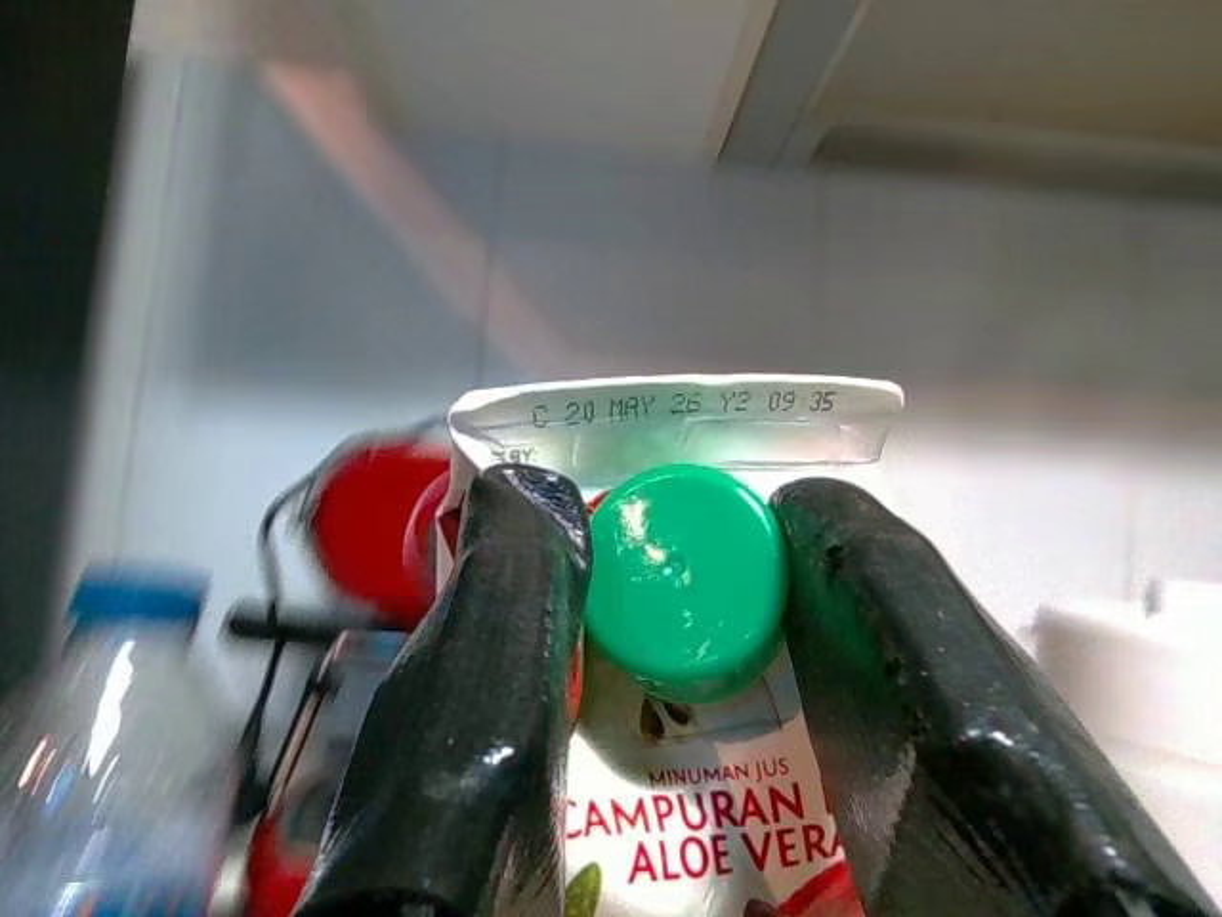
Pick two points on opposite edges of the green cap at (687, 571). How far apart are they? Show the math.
Actual size ≈ 2.8 cm
Endpoints: (679, 701), (694, 465)
Apparent size = √((694 - 679)² + (701 - 465)²) = 236 px
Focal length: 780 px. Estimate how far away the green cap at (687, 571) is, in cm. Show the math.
Distance from the camera = focal length · actual size / apparent size = 780 · 2.8 / 236 = 9.3 cm
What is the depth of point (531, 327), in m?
0.661
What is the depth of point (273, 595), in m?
0.611
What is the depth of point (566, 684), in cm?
6.3
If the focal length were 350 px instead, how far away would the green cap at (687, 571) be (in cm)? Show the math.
Distance from the camera = focal length · actual size / apparent size = 350 · 2.8 / 236 = 4.2 cm
